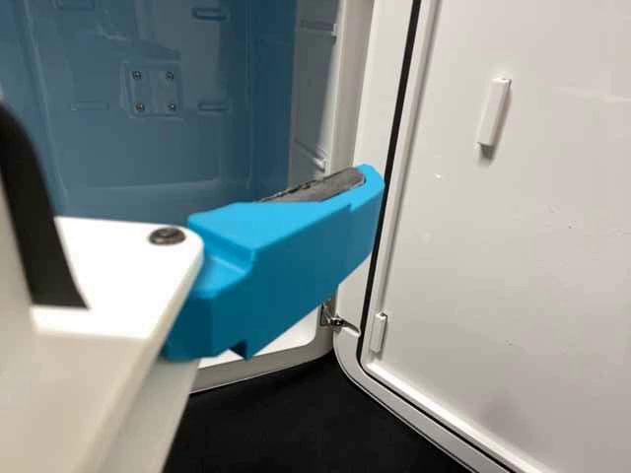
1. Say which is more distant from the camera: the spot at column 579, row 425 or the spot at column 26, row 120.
Between the spot at column 579, row 425 and the spot at column 26, row 120, the one lying at greater depth is the spot at column 26, row 120.
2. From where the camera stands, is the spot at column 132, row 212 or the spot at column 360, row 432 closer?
Between the spot at column 132, row 212 and the spot at column 360, row 432, the one closer to the camera is the spot at column 360, row 432.
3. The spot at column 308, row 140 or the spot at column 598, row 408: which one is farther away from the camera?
In terms of distance to the camera, between the spot at column 308, row 140 and the spot at column 598, row 408 the larger belongs to the spot at column 308, row 140.
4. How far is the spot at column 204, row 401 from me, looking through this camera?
The estimated depth of the spot at column 204, row 401 from the camera is 13.5 inches.
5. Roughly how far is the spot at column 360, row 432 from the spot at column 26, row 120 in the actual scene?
A straight line from the spot at column 360, row 432 to the spot at column 26, row 120 would be 15.4 inches long.
